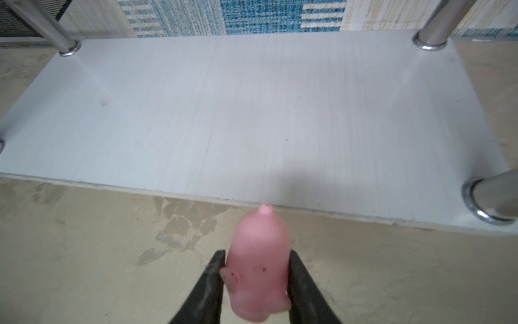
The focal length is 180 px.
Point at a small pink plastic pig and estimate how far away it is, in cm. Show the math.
Location: (254, 273)
Edges: (226, 262), (288, 262)
Size in the image = 288 - 226 = 62 px
Physical size ~ 2.8 cm
Distance = focal length * physical size / size in the image = 180 * 2.8 / 62 = 8.1 cm
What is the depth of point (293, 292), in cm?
7.7
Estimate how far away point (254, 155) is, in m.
0.161
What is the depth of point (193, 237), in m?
0.202
